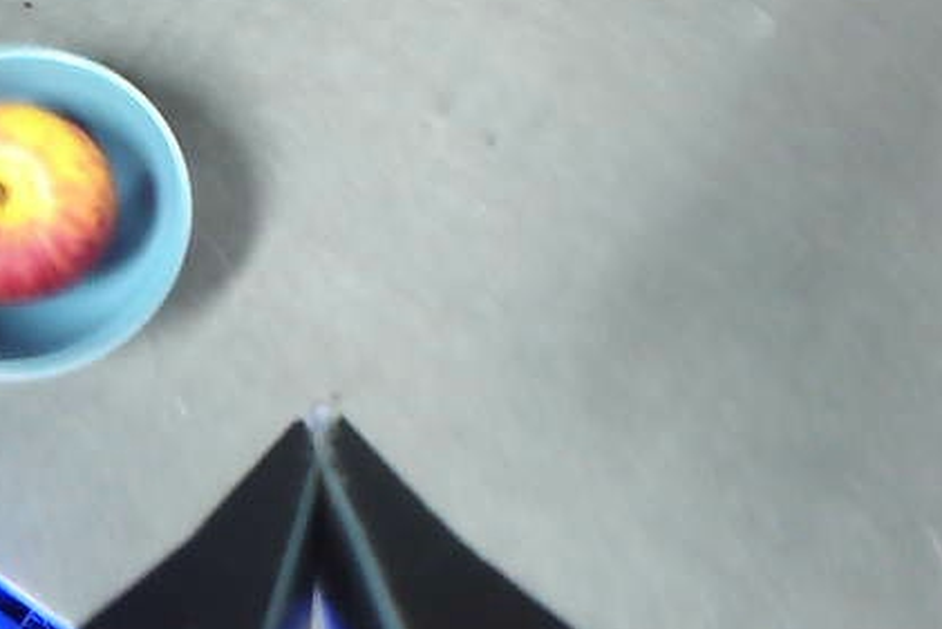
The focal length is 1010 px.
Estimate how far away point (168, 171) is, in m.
0.378
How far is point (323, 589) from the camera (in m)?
0.118
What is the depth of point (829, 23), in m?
0.436
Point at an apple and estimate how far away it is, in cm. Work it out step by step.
Location: (5, 186)
Edge pixels: (7, 101), (7, 301)
Span in pixels = 301 - 101 = 200 px
Physical span ≈ 7.0 cm
Depth = focal length × physical span / span in pixels = 1010 × 7.0 / 200 = 35.4 cm
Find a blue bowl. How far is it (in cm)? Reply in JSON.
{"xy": [45, 336], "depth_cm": 38.9}
